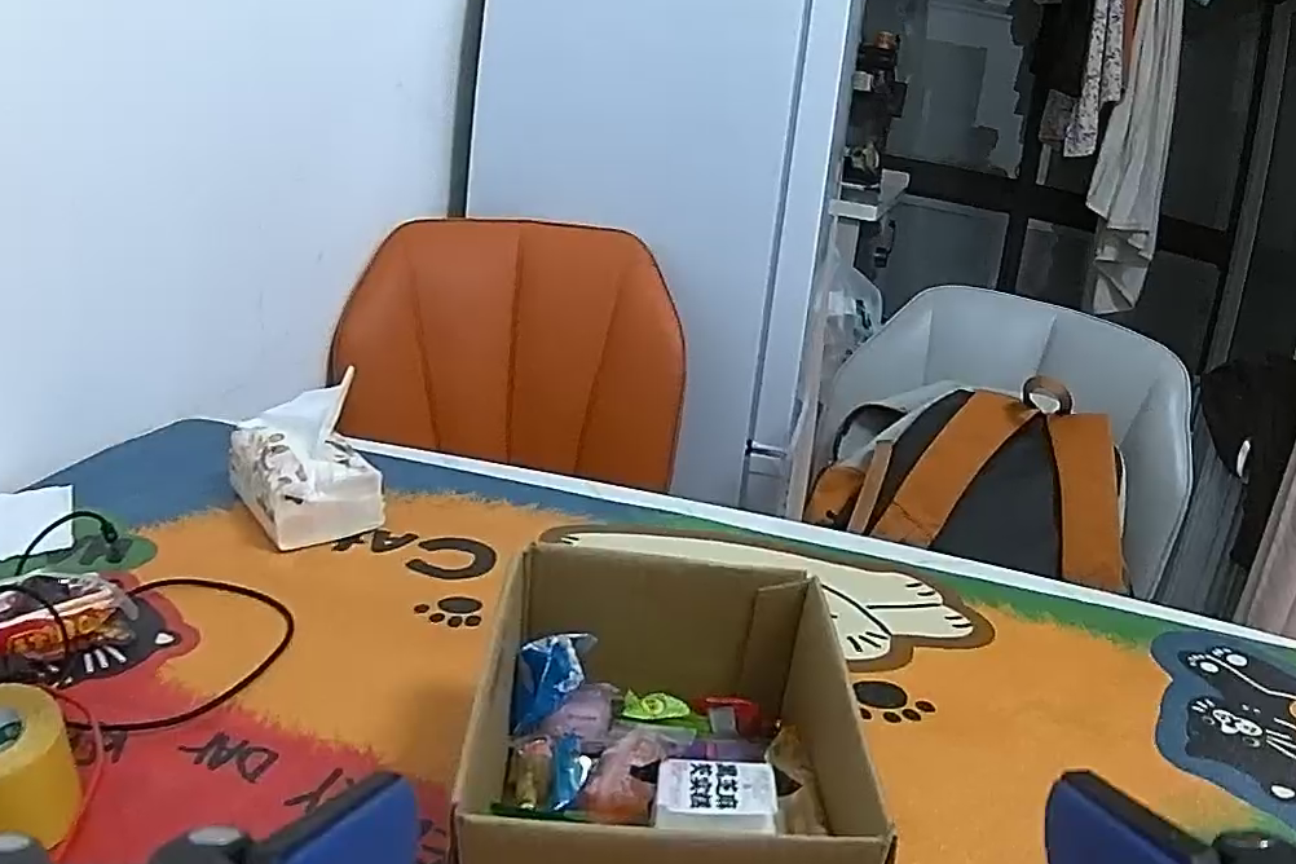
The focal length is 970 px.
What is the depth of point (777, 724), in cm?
52.5
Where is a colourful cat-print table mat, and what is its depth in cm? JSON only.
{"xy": [1005, 763], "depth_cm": 54.1}
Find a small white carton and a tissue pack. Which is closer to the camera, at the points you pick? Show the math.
Small white carton: at (717, 796), depth ~ 37.8 cm
Tissue pack: at (303, 479), depth ~ 64.4 cm
Compare the depths: 37.8 < 64.4
Closer: small white carton
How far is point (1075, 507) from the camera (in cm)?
101.1
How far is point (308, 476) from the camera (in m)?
0.648
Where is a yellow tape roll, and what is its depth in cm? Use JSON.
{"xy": [5, 763], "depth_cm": 33.6}
